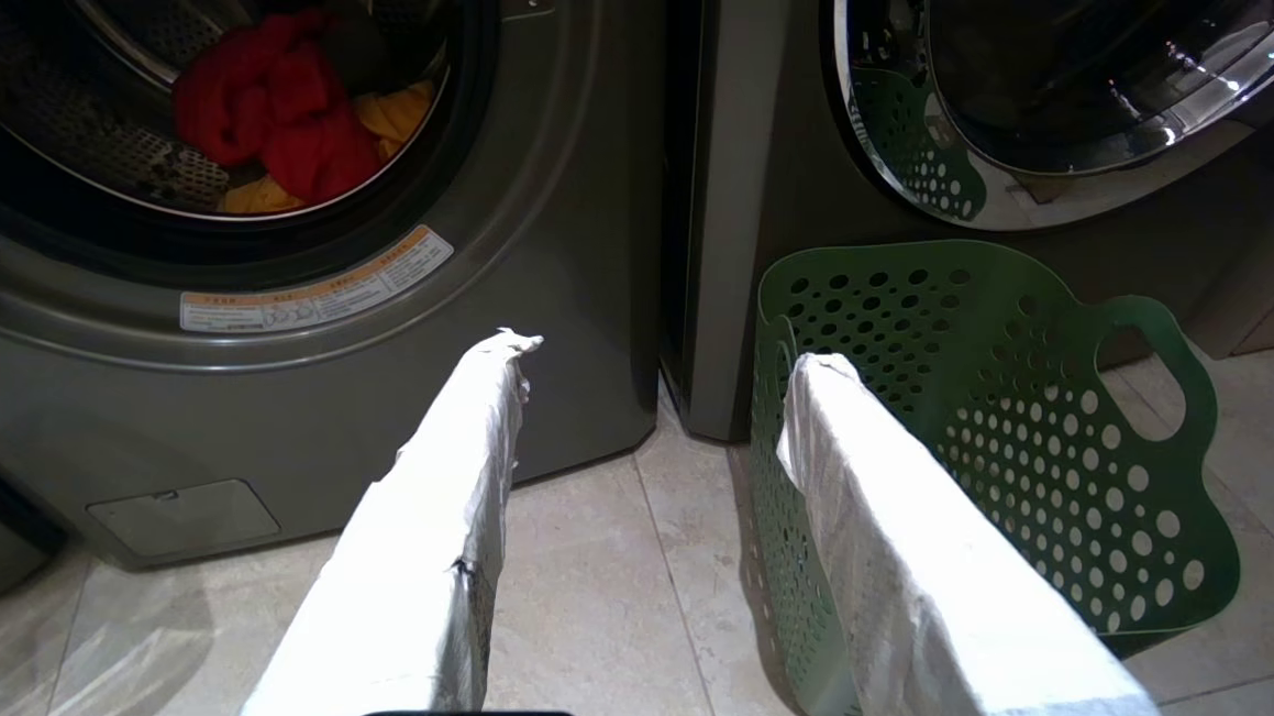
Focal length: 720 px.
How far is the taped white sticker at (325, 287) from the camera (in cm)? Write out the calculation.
True size: about 23.6 cm
Opposite edges: (182, 328), (453, 251)
Size in pixels = sqrt((453 - 182)^2 + (328 - 251)^2) = 282 px
Distance = focal length * true size / size in pixels = 720 * 23.6 / 282 = 60.3 cm
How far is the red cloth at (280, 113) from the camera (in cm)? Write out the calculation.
True size: about 14.9 cm
Opposite edges: (196, 147), (343, 89)
Size in pixels = sqrt((343 - 196)^2 + (147 - 89)^2) = 158 px
Distance = focal length * true size / size in pixels = 720 * 14.9 / 158 = 67.9 cm
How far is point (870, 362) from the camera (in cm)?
76.0
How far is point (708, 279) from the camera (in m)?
0.70
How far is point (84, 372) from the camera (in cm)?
58.7
